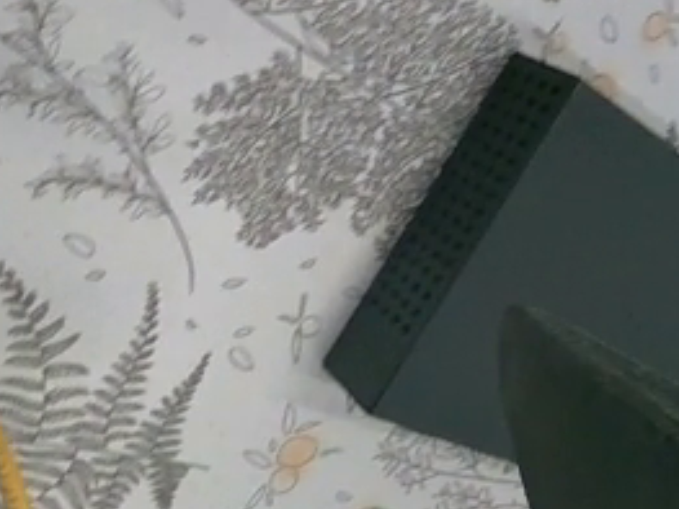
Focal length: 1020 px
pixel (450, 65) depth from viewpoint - 26.1 cm
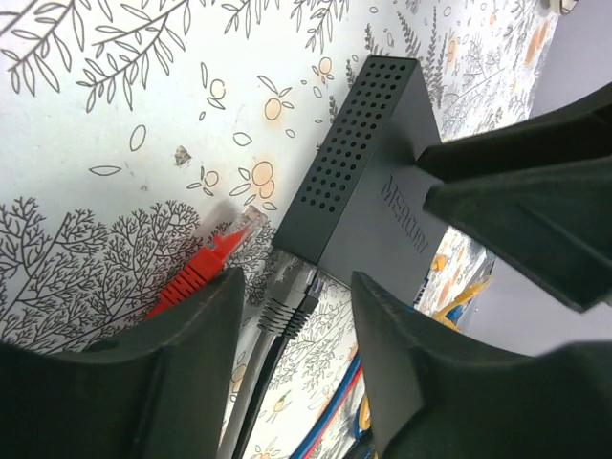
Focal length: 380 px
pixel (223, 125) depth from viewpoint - 12.2 cm
